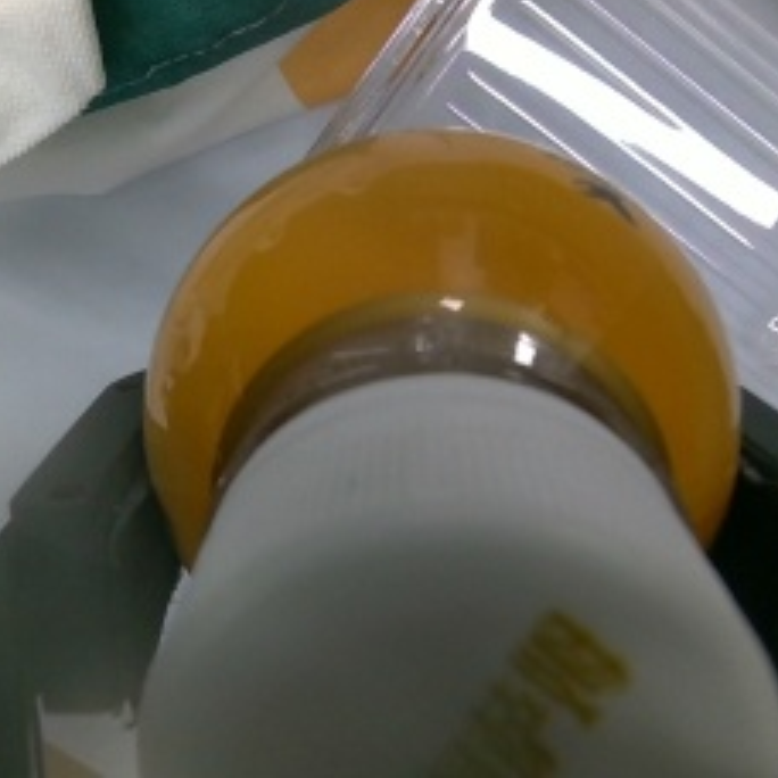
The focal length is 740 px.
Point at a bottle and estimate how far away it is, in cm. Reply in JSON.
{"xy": [547, 632], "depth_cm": 5.0}
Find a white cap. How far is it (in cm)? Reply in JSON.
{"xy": [455, 615], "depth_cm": 5.0}
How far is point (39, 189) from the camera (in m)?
0.198
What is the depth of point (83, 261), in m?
0.228
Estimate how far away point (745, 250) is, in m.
0.209
